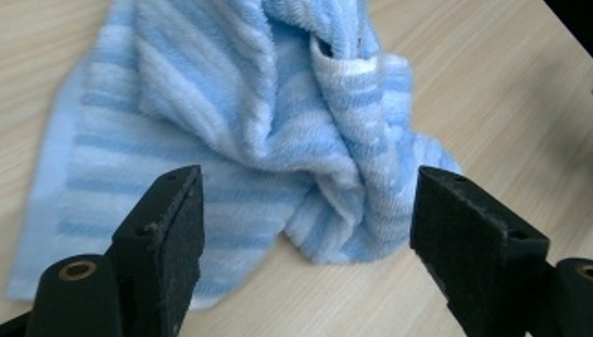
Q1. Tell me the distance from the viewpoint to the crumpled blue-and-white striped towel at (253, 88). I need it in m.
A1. It's roughly 0.16 m from the lens.

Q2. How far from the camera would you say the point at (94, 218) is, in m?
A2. The camera is 0.16 m from the point at (94, 218).

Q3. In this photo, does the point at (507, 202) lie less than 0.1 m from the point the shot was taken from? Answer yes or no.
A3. No

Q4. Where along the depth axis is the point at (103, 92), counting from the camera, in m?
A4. I'd say 0.17 m.

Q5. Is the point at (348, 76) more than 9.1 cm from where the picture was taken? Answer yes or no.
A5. Yes

